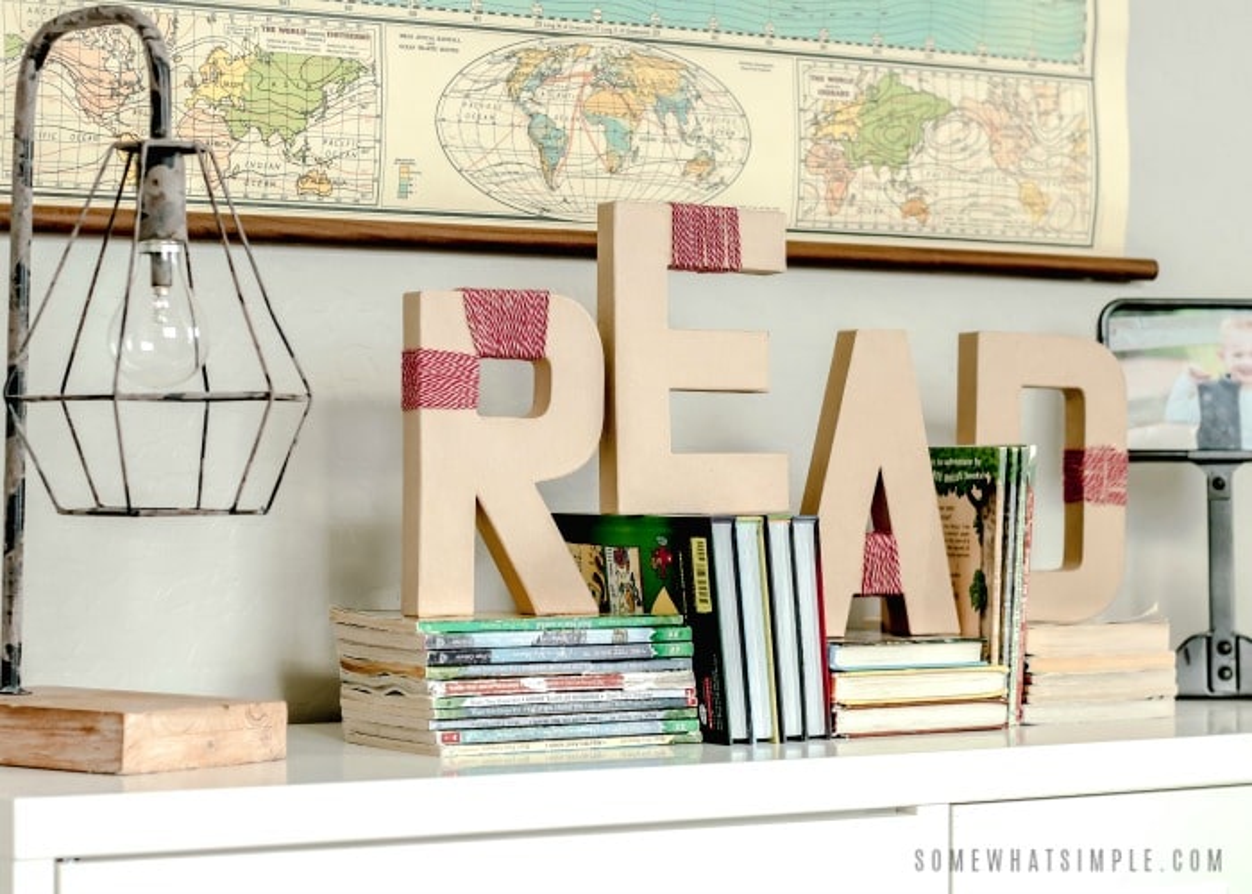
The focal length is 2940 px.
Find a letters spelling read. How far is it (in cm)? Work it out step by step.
Position in the image: (664, 481)
Edge pixels: (406, 433), (1120, 444)
Span in pixels = sqrt((1120 - 406)^2 + (444 - 433)^2) = 714 px
Physical span: about 46.0 cm
Distance from the camera = focal length * physical span / span in pixels = 2940 * 46.0 / 714 = 189.4 cm
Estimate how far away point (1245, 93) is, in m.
2.265
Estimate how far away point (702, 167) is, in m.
2.073
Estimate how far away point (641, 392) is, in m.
1.883
